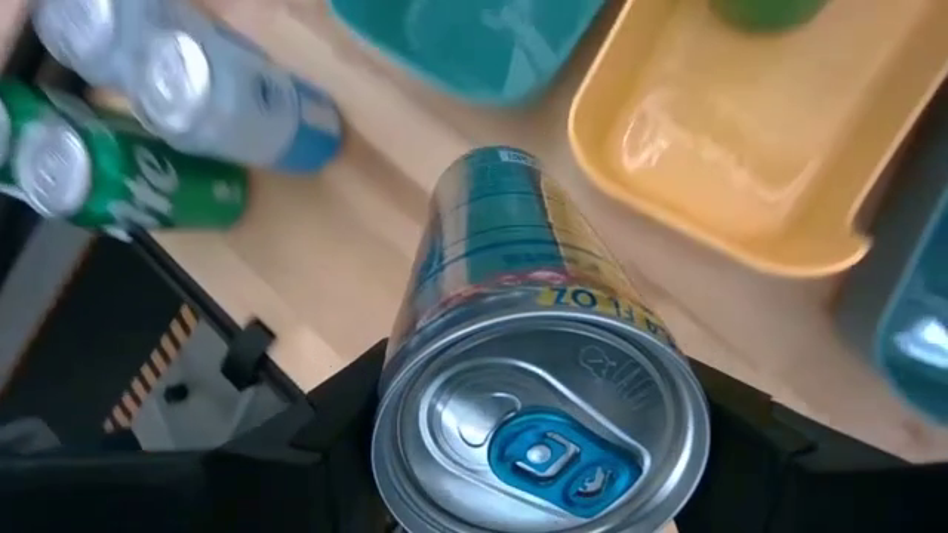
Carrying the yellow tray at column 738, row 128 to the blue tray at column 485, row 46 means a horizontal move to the left in the frame.
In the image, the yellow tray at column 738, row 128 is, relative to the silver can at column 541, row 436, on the right.
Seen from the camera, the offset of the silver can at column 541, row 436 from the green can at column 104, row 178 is 0.214 metres right, 0.075 metres down and 0.192 metres back.
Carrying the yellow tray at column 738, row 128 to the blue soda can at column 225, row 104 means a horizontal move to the left in the frame.
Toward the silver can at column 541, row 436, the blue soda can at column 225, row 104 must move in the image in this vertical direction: down.
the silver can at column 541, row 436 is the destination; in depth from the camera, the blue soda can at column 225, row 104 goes closer
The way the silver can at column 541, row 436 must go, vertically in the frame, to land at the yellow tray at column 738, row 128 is up.
